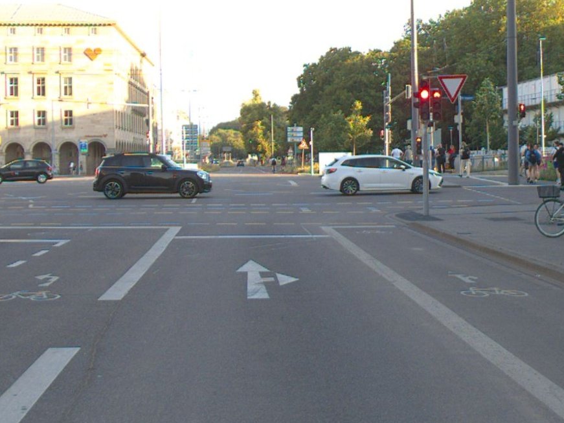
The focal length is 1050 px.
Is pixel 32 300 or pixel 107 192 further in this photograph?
pixel 107 192

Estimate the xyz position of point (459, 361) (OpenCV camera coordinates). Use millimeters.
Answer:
(1368, 1103, 8038)

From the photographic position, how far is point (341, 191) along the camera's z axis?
1536 inches

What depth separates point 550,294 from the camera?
1209cm

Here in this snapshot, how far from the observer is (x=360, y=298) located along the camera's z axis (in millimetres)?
11791

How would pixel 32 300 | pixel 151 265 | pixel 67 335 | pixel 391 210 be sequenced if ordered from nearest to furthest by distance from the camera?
pixel 67 335 → pixel 32 300 → pixel 151 265 → pixel 391 210

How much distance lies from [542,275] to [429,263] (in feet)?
7.46

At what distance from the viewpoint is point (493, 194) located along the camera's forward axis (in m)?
38.0

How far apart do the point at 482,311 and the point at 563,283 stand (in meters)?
2.99

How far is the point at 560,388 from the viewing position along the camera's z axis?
7.03 m

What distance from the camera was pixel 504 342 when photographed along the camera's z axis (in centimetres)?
889

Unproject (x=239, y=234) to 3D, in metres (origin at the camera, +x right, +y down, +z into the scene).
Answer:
(-0.90, 0.47, 22.73)

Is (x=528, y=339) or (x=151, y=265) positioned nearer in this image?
(x=528, y=339)

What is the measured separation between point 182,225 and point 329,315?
1562cm

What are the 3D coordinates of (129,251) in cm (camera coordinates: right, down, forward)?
(-268, 65, 1894)

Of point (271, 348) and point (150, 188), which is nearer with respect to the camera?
point (271, 348)

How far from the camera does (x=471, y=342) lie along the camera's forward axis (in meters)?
8.93

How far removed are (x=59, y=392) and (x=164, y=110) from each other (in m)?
71.1

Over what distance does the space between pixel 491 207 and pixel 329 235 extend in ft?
33.7

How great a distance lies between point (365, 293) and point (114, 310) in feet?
9.56

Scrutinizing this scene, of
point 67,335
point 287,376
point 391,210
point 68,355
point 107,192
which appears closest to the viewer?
point 287,376

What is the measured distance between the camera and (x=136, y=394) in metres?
7.14

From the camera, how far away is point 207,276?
14252mm
